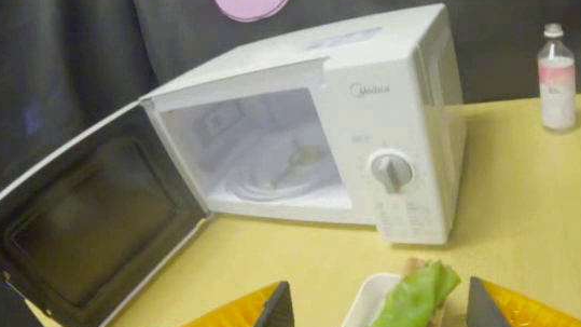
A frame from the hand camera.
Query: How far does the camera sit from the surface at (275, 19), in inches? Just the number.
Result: 28.2
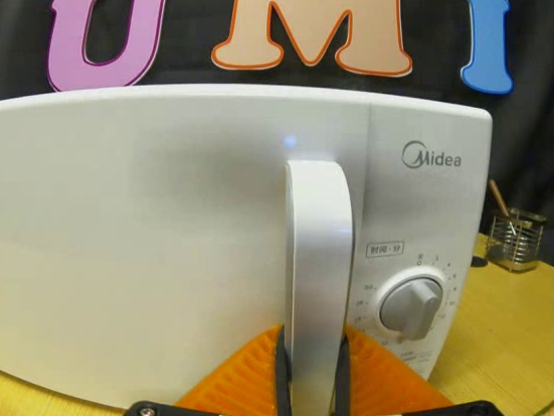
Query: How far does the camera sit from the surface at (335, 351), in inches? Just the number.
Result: 4.3
